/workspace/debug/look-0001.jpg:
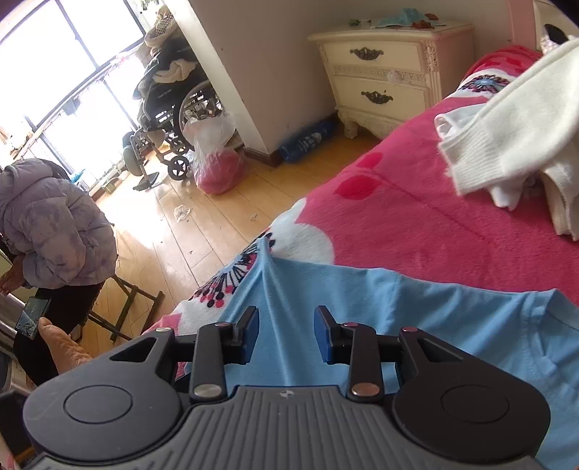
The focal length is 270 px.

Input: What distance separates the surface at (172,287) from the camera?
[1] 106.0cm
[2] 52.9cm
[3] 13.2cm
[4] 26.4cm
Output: 1
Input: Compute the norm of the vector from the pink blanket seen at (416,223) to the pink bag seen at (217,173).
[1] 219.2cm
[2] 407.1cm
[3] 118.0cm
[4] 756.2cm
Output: 3
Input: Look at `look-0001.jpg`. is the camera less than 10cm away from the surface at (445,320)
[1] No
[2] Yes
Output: 1
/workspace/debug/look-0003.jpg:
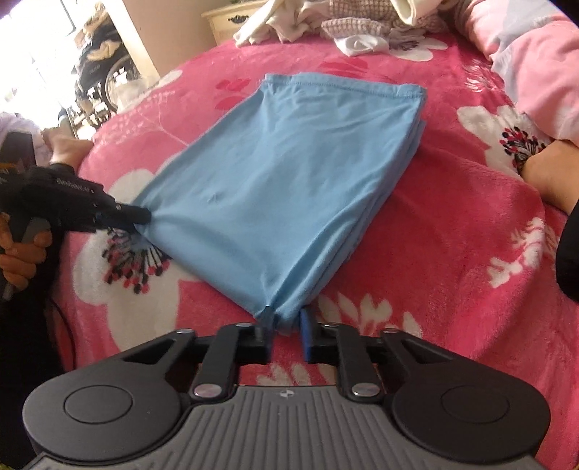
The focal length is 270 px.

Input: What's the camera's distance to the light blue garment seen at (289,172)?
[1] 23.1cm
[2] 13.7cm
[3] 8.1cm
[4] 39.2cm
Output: 1
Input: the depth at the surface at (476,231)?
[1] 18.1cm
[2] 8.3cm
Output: 1
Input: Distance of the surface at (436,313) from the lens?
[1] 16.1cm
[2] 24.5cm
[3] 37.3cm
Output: 1
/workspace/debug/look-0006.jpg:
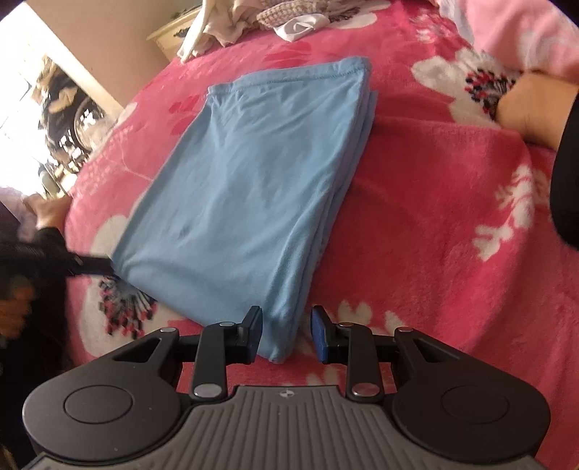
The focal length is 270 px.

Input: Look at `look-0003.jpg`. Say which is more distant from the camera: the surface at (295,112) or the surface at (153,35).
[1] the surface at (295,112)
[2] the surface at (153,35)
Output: 2
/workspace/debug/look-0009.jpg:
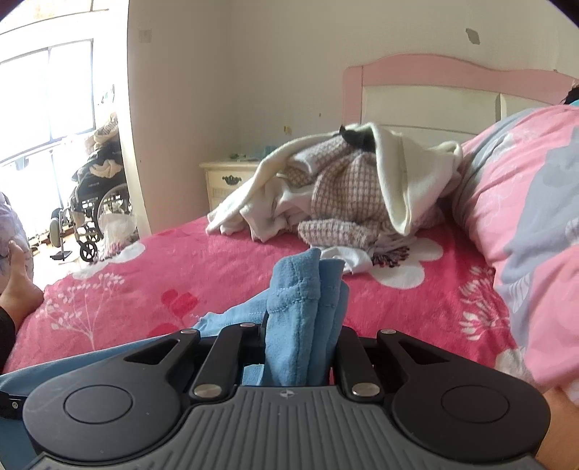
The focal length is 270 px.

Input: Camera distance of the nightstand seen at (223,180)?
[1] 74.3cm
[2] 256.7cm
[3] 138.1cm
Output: 3
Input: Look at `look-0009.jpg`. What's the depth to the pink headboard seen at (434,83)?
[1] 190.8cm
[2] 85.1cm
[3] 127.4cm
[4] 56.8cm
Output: 2
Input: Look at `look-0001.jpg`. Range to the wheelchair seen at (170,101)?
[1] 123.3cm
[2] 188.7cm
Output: 1
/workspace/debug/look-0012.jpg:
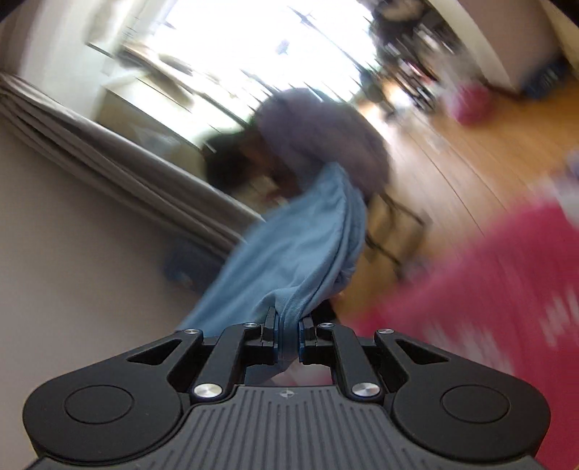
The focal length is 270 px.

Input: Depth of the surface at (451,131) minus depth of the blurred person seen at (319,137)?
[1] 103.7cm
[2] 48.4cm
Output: 2
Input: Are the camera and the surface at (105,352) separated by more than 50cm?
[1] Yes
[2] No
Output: 1
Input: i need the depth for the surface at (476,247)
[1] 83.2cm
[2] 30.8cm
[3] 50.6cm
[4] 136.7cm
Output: 2
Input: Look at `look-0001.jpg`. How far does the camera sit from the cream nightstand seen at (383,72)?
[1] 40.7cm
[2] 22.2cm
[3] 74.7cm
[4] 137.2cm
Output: 3
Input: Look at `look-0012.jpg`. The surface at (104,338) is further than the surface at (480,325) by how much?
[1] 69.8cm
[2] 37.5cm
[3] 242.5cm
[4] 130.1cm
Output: 1
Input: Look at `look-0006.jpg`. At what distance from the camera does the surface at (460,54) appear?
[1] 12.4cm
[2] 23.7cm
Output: 2
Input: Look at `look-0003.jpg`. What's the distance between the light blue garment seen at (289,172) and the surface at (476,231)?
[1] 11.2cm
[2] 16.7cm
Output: 2
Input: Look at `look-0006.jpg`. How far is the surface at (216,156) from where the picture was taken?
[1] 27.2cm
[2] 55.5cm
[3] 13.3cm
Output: 1
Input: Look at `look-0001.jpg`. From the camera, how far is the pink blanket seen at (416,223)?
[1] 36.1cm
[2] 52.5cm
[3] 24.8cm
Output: 3
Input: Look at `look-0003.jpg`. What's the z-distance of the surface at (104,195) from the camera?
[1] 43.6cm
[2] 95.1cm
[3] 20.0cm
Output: 3
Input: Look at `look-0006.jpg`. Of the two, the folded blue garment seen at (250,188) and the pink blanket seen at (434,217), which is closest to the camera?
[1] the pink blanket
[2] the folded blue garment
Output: 1
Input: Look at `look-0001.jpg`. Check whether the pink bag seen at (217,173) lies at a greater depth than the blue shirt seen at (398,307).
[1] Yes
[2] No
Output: 1
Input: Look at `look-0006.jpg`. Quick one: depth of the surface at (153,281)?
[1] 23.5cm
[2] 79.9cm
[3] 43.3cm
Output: 1
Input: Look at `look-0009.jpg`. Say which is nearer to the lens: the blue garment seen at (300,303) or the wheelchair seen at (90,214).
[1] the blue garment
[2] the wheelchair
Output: 1
